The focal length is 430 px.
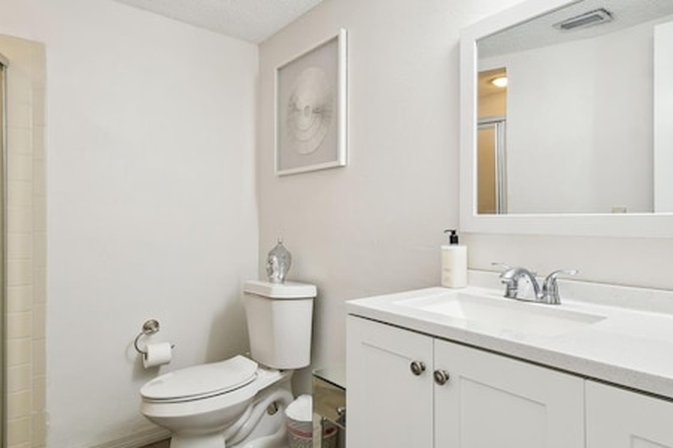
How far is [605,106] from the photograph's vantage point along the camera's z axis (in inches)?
43.2

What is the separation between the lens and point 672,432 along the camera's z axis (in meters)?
0.59

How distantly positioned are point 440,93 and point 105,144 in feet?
5.24

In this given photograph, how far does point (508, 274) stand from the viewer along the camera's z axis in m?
1.22

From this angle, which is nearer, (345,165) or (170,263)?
(345,165)

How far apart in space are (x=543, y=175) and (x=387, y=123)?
70 centimetres

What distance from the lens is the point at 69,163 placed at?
2.05 metres

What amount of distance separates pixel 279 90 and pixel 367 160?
2.80 ft

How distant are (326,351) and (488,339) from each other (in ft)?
4.25

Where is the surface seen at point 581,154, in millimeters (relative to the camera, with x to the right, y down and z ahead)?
(675, -191, 1151)

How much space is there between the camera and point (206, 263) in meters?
2.42

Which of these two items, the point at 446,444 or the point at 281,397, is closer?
the point at 446,444

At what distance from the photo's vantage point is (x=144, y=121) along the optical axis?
7.32ft

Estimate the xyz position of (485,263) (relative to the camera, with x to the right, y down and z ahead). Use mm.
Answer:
(493, 129, 1392)

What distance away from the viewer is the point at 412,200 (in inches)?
64.7

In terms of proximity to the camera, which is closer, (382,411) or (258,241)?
(382,411)

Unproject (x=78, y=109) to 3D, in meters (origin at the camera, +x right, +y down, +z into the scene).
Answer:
(-1.19, -0.53, 2.07)

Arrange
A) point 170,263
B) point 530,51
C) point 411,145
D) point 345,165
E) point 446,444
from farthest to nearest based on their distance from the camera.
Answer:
point 170,263
point 345,165
point 411,145
point 530,51
point 446,444

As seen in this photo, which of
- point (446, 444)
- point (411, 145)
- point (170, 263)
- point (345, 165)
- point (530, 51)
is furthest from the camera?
point (170, 263)

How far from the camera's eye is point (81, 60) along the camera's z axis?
2.07 meters

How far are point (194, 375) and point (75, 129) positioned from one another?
1249 millimetres

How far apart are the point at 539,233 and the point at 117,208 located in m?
1.90

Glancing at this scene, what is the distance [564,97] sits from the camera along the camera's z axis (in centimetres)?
119
